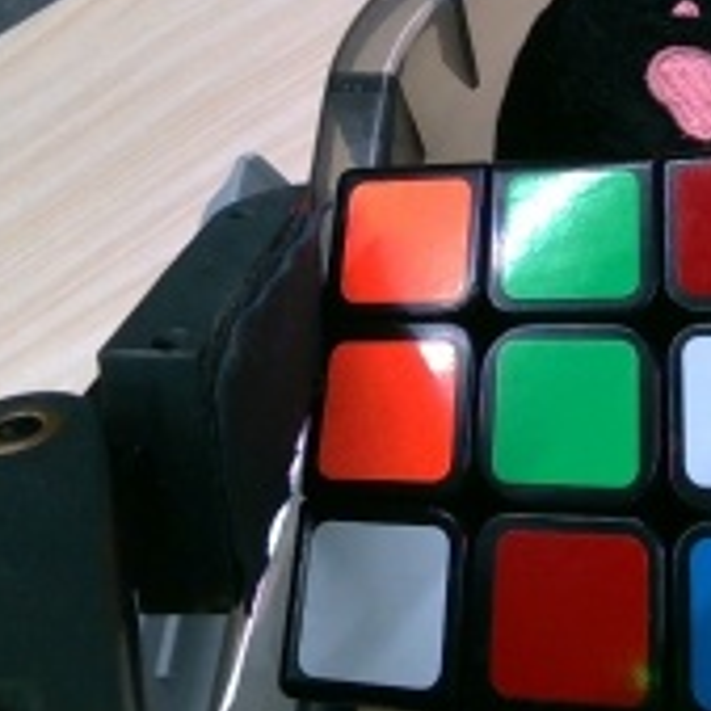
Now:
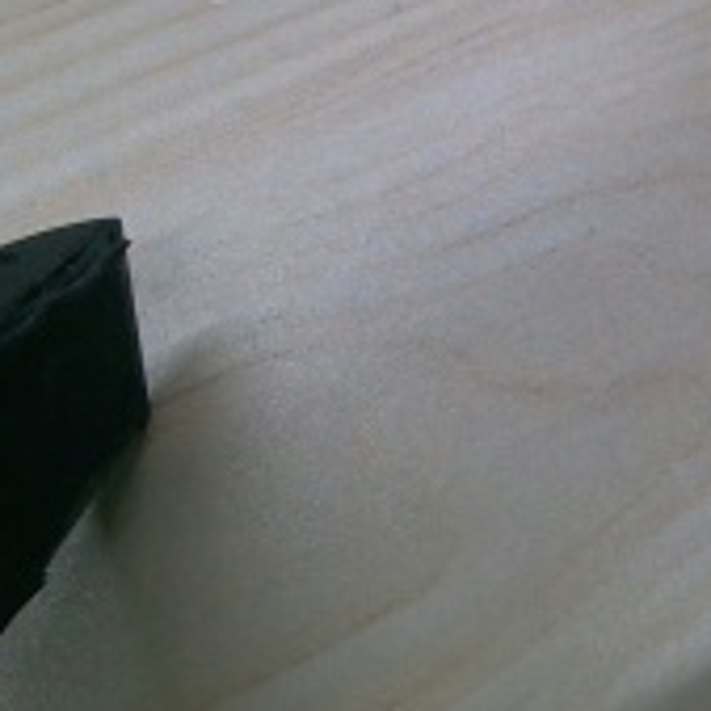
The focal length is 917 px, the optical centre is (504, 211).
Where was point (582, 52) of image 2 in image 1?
out of view
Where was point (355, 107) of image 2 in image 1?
out of view
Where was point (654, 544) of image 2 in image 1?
out of view
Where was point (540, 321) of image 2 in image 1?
out of view
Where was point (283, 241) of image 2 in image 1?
out of view
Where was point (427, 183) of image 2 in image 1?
out of view
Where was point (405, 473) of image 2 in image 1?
out of view
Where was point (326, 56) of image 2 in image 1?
out of view
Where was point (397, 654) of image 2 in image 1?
out of view
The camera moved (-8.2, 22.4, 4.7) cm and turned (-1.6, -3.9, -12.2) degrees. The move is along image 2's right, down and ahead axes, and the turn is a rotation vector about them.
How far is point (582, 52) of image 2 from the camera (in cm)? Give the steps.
In image 1: out of view, so can't triangulate
Estimated depth ≈ 11.7 cm
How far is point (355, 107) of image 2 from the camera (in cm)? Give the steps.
In image 1: out of view, so can't triangulate
Estimated depth ≈ 11.3 cm
